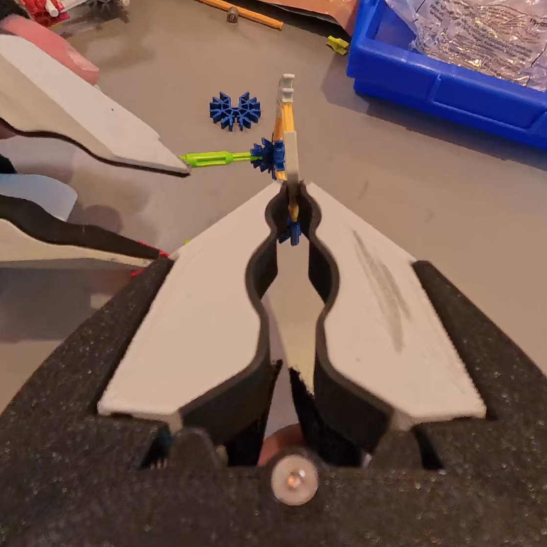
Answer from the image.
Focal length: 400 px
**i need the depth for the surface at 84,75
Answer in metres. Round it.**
Looks like 0.15 metres.

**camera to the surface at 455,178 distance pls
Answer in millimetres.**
Looks like 276 millimetres.

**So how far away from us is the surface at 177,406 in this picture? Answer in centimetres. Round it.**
Maybe 7 centimetres.

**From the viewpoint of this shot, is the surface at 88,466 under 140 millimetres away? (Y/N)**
Y.

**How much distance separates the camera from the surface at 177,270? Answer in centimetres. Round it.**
9 centimetres, roughly.

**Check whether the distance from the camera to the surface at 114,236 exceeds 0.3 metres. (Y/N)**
N.

